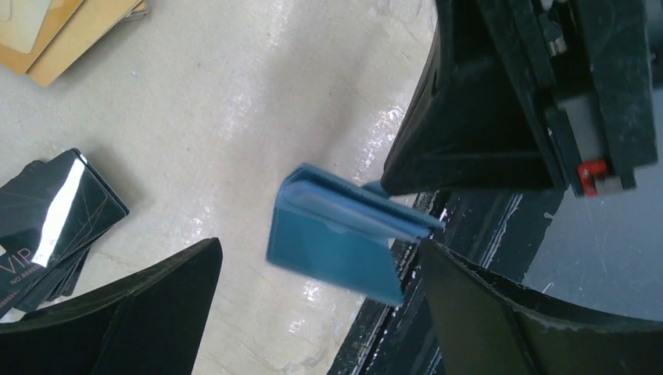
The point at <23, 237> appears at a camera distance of 21.2 cm.
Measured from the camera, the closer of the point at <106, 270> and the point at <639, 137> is the point at <639, 137>.
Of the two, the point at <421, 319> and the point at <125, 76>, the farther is the point at <421, 319>.
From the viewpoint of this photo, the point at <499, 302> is 7.8 cm away.
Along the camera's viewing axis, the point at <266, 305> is 27.9 cm out.
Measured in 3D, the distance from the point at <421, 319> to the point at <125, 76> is 31.2 cm.
